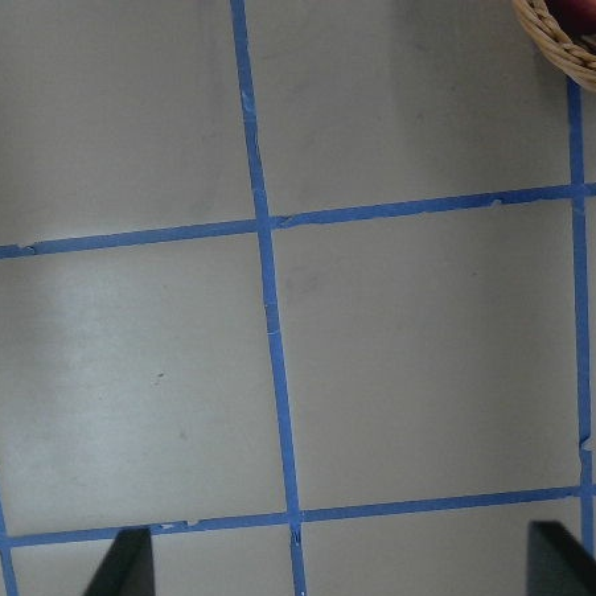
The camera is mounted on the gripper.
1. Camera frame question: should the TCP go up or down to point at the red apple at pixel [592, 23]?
up
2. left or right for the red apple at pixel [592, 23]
right
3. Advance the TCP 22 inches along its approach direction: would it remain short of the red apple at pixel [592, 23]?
no
